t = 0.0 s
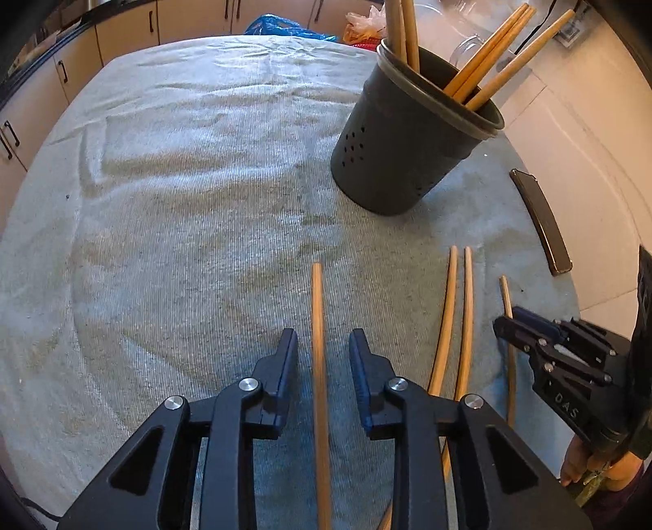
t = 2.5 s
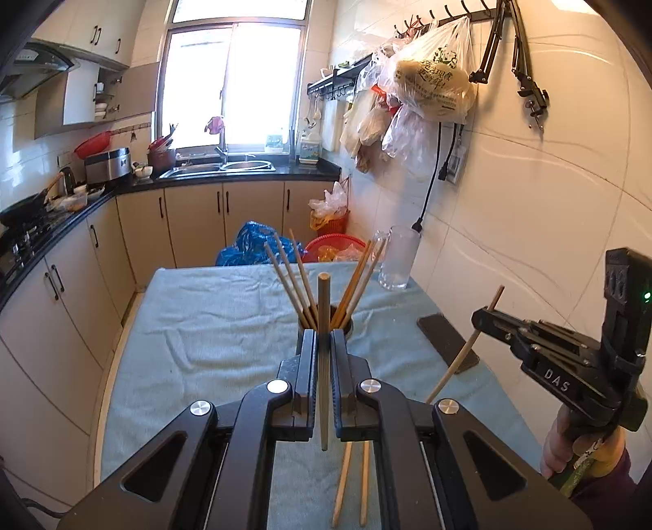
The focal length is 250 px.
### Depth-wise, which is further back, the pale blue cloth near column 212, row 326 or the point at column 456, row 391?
pale blue cloth near column 212, row 326

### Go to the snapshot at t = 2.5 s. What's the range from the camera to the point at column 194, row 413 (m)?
0.062

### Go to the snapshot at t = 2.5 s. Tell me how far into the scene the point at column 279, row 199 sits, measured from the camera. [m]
1.454

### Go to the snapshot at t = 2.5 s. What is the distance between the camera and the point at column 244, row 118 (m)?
1.618

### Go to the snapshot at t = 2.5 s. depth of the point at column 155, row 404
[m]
0.282

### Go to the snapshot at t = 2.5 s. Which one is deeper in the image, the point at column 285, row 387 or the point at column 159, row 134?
point at column 159, row 134

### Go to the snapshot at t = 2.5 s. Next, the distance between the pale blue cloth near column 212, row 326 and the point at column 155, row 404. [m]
0.195

